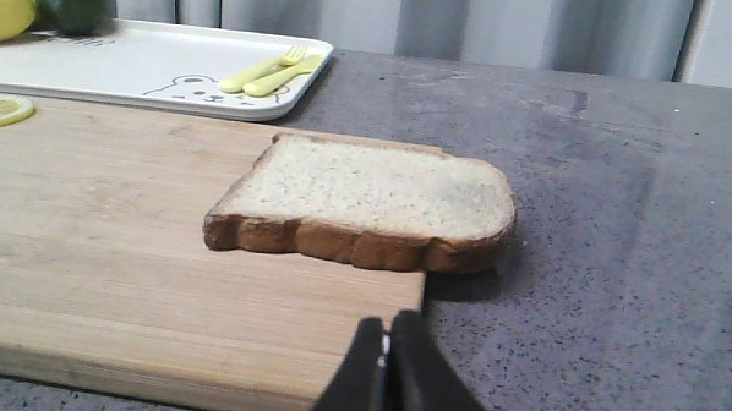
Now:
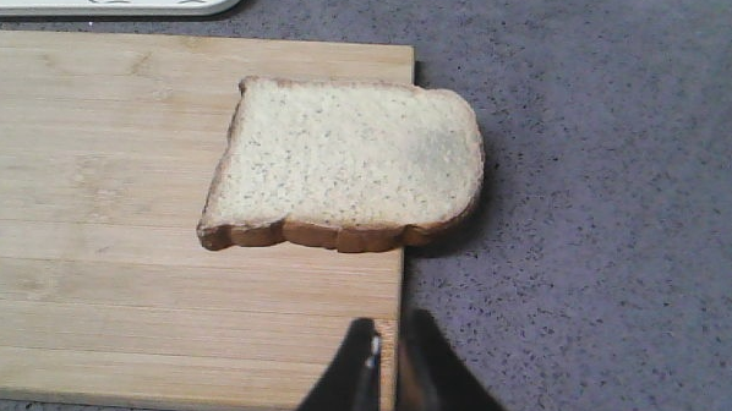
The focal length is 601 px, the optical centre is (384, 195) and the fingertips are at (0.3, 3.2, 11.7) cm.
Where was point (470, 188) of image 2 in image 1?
[502, 221]
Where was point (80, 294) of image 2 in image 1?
[55, 266]
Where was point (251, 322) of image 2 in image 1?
[243, 308]
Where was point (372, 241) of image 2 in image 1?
[393, 252]
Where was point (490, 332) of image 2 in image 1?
[523, 371]
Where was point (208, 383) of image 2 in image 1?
[178, 353]
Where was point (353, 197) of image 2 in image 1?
[376, 213]
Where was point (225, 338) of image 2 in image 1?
[209, 318]
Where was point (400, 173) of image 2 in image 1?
[428, 203]
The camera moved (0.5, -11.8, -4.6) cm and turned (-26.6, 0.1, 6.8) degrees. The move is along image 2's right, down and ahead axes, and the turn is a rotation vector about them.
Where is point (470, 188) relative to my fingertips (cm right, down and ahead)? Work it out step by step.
Match in image 1: (502, 221)
Lens distortion: small
Without the rotation = (502, 221) rotated by (26.6, -0.1, -6.8) degrees = (497, -90)
Shift in y = -90 - 188 = -278 px
Pixels from centre = -90 - 195 = -285 px
Depth = (focal length × move down - pixels from centre × move ahead) / shift = (601 × (-11.8) - (-285) × (-4.6)) / (-278) = (-7091.8 - 1311) / (-278) = -8402.8 / (-278) = 30.2 cm
Right of the camera = (x - centre x) × depth / focal length = (470 - 384) × 30.2 / 601 = 4.3 cm
Down from the camera = (y - centre y) × depth / focal length = (188 - 195) × 30.2 / 601 = -0.4 cm
From the fingertips = (right, down, depth) - fingertips = (4.3, -0.4, 30.2) - (0.3, 3.2, 11.7) = (4.0, -3.6, 18.5) cm
Between the fingers? no
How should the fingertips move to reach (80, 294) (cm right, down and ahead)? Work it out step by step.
Match in image 1: (55, 266)
Lens distortion: small
Without the rotation = (55, 266) rotated by (26.6, -0.1, -6.8) degrees = (34, 20)
Shift in y = 20 - 294 = -274 px
Pixels from centre = 20 - 195 = -175 px
Depth = (focal length × move down - pixels from centre × move ahead) / shift = (601 × (-11.8) - (-175) × (-4.6)) / (-274) = (-7091.8 - 805) / (-274) = -7896.8 / (-274) = 28.8 cm
Right of the camera ≈ -14.4 cm
Down from the camera ≈ 4.7 cm
From the fingertips = (right, down, depth) - fingertips = (-14.4, 4.7, 28.8) - (0.3, 3.2, 11.7) = (-14.7, 1.5, 17.1) cm
Between the fingers? no
